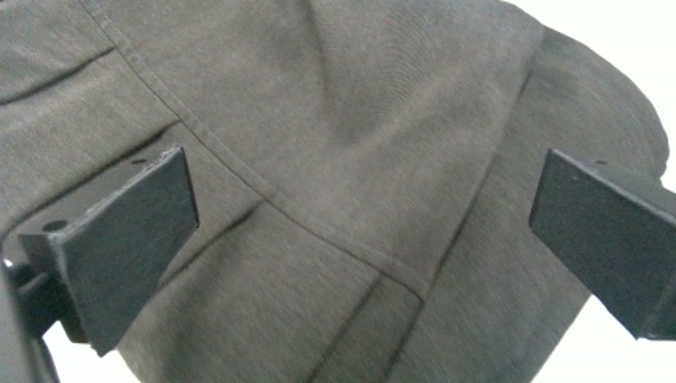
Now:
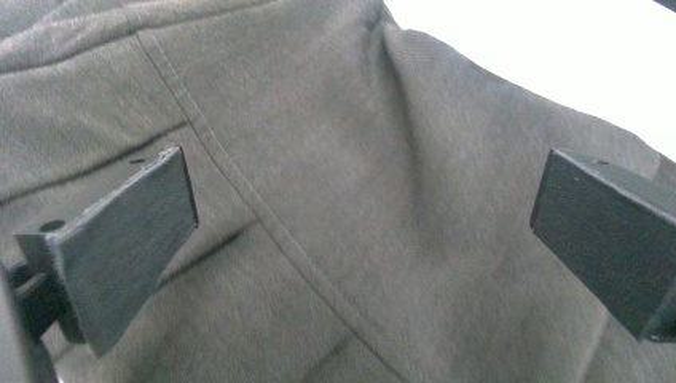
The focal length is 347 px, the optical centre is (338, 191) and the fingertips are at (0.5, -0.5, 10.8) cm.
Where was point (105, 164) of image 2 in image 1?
[42, 87]
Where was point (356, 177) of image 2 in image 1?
[273, 84]
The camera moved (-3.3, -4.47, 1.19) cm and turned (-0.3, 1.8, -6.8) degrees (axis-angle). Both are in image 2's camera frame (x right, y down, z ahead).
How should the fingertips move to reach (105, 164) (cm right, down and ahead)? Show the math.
Same point in image 1: (42, 87)
Lens distortion: small
With the camera's turn undone = (42, 87) rotated by (0.3, -1.8, 6.8) degrees = (37, 46)
Disparity in y = 46 - 164 = -118 px
Pixels from centre = 46 - 191 = -145 px
Depth = (focal length * move down - pixels from centre * move ahead) / disparity = (347 * (-4.47) - (-145) * 1.19) / (-118) = (-1551.09 - (-172.55)) / (-118) = -1378.54 / (-118) = 11.7 cm
Right of the camera = (x - centre x) * depth / focal length = (105 - 338) * 11.7 / 347 = -7.9 cm
Down from the camera = (y - centre y) * depth / focal length = (164 - 191) * 11.7 / 347 = -0.9 cm
Offset = (right, down, depth) - fingertips = (-7.9, -0.9, 11.7) - (0.5, -0.5, 10.8) = (-8.4, -0.4, 0.9) cm
Between the fingers? no
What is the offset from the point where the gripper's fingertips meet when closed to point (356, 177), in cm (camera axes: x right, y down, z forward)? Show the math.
Same point in image 1: (273, 84)
Lens distortion: small
With the camera's turn undone = (273, 84) rotated by (0.3, -1.8, 6.8) degrees = (275, 74)
Disparity in y = 74 - 177 = -103 px
Pixels from centre = 74 - 191 = -117 px
Depth = (focal length * move down - pixels from centre * move ahead) / disparity = (347 * (-4.47) - (-117) * 1.19) / (-103) = (-1551.09 - (-139.23)) / (-103) = -1411.86 / (-103) = 13.7 cm
Right of the camera = (x - centre x) * depth / focal length = (356 - 338) * 13.7 / 347 = 0.7 cm
Down from the camera = (y - centre y) * depth / focal length = (177 - 191) * 13.7 / 347 = -0.6 cm
Offset = (right, down, depth) - fingertips = (0.7, -0.6, 13.7) - (0.5, -0.5, 10.8) = (0.2, -0.1, 2.9) cm
Between the fingers? no
